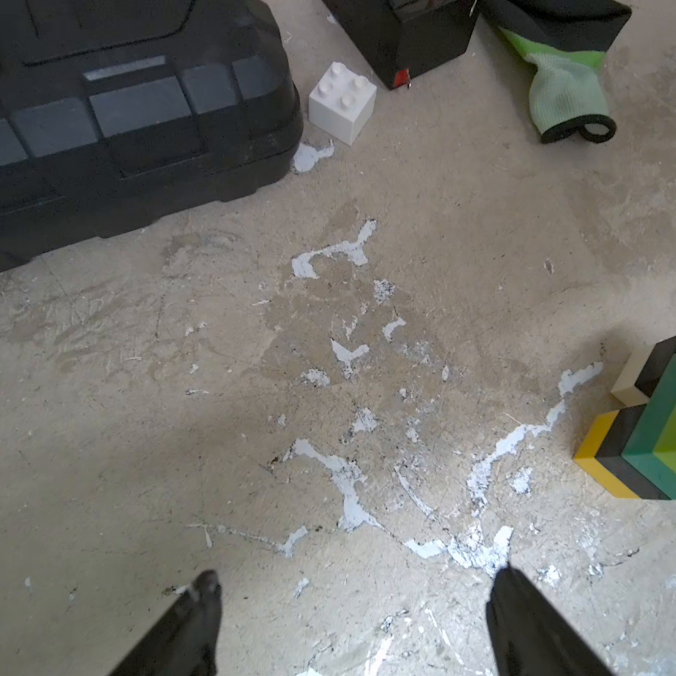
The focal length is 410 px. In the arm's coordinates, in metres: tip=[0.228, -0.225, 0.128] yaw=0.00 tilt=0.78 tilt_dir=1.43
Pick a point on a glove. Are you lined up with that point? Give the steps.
Glove: at (558, 83)
Going straight down, the gripper lands at: (334, 543)
Error right in the image ≈ 0.143 m
Error up in the image ≈ 0.269 m
Image right, in the arm's axes = (cos(yaw), sin(yaw)) = (cos(0.00), sin(0.00)) = (1.000, 0.000)
Image up, in the arm's axes = (-sin(yaw), cos(yaw)) = (0.000, 1.000)
Move = error right × image right + error up × image up = 0.143 × (1.000, 0.000) + 0.269 × (0.000, 1.000) = (0.143, 0.269) m
Target = tip + move = (0.228, -0.225) + (0.143, 0.269) = (0.371, 0.044) m
Length of the move = √(0.143² + 0.269²) = 0.305 m
Lined up (within 0.02 m)? 0.305 ≥ 0.02, so no
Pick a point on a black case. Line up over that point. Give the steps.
Black case: at (5, 127)
Going straight down, the gripper lands at: (334, 543)
Error right in the image ≈ -0.134 m
Error up in the image ≈ 0.149 m
Image right, in the arm's axes = (cos(yaw), sin(yaw)) = (cos(0.00), sin(0.00)) = (1.000, 0.000)
Image up, in the arm's axes = (-sin(yaw), cos(yaw)) = (0.000, 1.000)
Move = error right × image right + error up × image up = -0.134 × (1.000, 0.000) + 0.149 × (0.000, 1.000) = (-0.134, 0.149) m
Target = tip + move = (0.228, -0.225) + (-0.134, 0.149) = (0.094, -0.076) m
Length of the move = √((-0.134)² + 0.149²) = 0.200 m
Lined up already (within 0.02 m)? 0.200 ≥ 0.02, so no
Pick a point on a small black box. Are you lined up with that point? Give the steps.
Small black box: at (406, 32)
Going straight down, the gripper lands at: (334, 543)
Error right in the image ≈ 0.036 m
Error up in the image ≈ 0.272 m
Image right, in the arm's axes = (cos(yaw), sin(yaw)) = (cos(0.00), sin(0.00)) = (1.000, 0.000)
Image up, in the arm's axes = (-sin(yaw), cos(yaw)) = (0.000, 1.000)
Move = error right × image right + error up × image up = 0.036 × (1.000, 0.000) + 0.272 × (0.000, 1.000) = (0.036, 0.272) m
Target = tip + move = (0.228, -0.225) + (0.036, 0.272) = (0.264, 0.047) m
Length of the move = √(0.036² + 0.272²) = 0.274 m
Lined up (within 0.02 m)? 0.274 ≥ 0.02, so no
